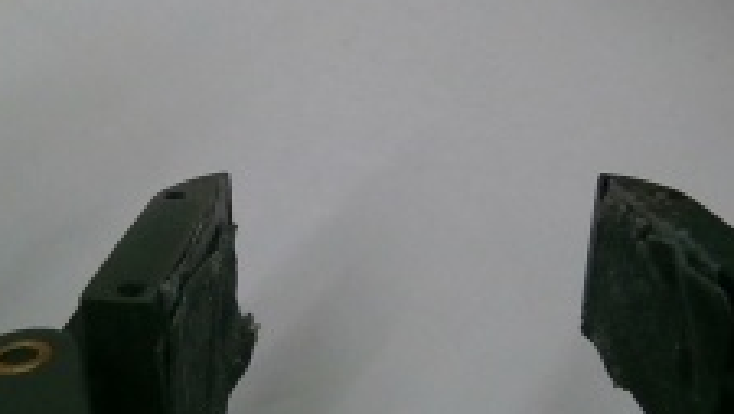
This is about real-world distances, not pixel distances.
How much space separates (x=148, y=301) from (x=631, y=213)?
5.8 cm

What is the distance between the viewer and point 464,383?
14.8 centimetres

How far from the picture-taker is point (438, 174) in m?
0.175

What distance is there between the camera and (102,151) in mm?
159

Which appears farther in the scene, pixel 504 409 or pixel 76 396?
pixel 504 409

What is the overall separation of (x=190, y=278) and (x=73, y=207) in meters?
0.086

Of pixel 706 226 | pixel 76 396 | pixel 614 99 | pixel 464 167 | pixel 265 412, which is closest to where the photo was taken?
pixel 76 396

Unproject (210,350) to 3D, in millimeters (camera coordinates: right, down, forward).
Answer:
(-18, 17, 82)

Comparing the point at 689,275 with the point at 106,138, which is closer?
the point at 689,275

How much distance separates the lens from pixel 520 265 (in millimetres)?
166

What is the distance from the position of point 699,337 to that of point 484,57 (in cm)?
13.7

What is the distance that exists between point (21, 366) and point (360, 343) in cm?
8.8

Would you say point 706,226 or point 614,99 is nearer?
point 706,226

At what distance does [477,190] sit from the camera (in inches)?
6.89

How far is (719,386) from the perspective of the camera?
71 millimetres

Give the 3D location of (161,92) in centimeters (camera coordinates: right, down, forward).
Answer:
(-5.0, -2.8, 17.0)

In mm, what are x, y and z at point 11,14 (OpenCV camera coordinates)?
(-88, -48, 173)

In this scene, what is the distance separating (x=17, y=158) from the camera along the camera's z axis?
0.153m

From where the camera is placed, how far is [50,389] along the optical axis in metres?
0.063

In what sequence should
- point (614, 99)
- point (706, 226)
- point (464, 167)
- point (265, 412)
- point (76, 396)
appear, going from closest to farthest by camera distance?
point (76, 396)
point (706, 226)
point (265, 412)
point (464, 167)
point (614, 99)

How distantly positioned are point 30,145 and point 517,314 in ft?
0.377

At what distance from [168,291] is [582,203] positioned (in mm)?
132

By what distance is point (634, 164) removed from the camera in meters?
0.190
